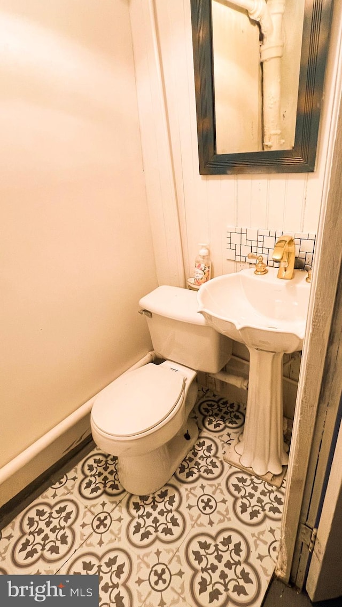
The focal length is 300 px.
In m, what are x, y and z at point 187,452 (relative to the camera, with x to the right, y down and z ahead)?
(0.08, 0.74, 1.49)

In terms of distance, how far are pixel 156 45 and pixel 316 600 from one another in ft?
6.82

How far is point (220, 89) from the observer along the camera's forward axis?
3.83 ft

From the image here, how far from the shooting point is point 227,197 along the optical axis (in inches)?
51.3

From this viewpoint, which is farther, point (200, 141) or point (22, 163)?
point (200, 141)

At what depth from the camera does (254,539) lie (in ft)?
3.74

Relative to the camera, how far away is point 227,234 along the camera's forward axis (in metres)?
1.38

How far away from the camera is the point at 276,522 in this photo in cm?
119

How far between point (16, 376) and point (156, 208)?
102 cm

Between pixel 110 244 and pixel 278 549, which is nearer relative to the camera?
pixel 278 549

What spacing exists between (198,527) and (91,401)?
2.31 ft

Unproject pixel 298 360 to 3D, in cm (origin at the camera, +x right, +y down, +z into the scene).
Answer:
(58, 26, 136)

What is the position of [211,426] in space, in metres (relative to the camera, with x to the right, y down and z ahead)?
(0.22, 0.67, 1.63)

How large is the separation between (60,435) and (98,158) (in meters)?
1.24

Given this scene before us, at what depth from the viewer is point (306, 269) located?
120 centimetres

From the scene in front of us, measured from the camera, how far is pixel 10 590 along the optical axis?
106cm

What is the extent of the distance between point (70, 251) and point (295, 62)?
3.43ft

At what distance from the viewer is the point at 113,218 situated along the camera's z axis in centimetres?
141

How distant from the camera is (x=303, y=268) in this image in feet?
3.94

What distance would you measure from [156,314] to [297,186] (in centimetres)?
81

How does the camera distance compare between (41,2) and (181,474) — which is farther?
(181,474)
